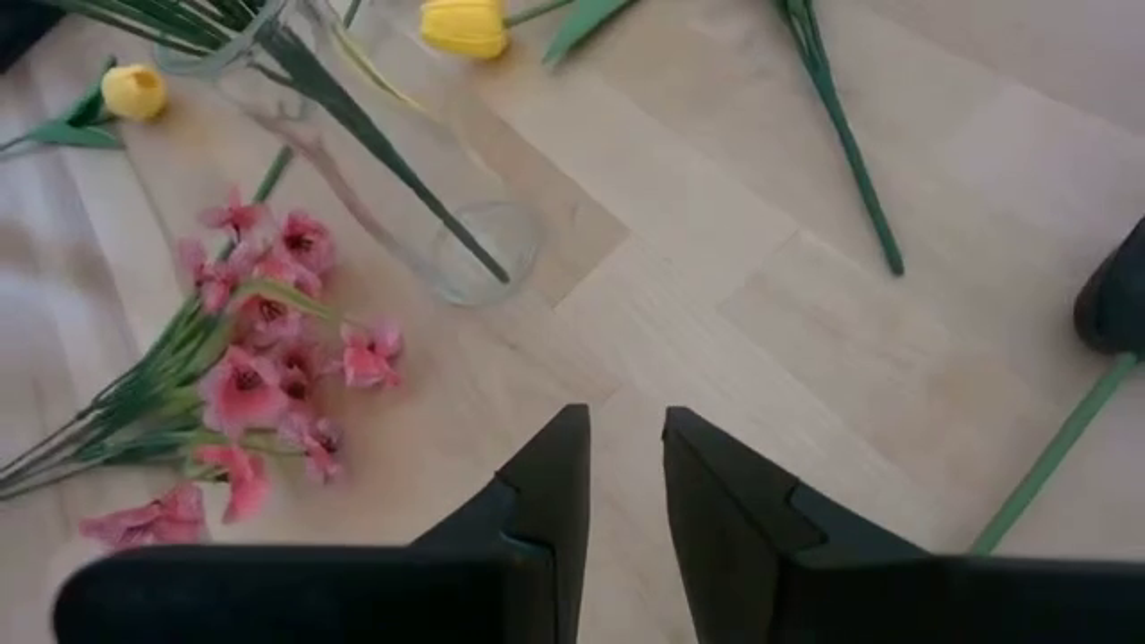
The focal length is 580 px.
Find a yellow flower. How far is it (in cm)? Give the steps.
Position in the image: (133, 86)
Edge pixels: (102, 92), (165, 92)
Span in pixels = 165 − 102 = 63 px
Physical span ≈ 4.1 cm
Depth = focal length × physical span / span in pixels = 580 × 4.1 / 63 = 37.7 cm
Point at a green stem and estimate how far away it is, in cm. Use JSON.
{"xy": [1083, 414], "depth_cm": 17.2}
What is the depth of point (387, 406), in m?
0.261
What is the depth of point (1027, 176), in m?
0.207
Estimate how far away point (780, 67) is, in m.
0.255
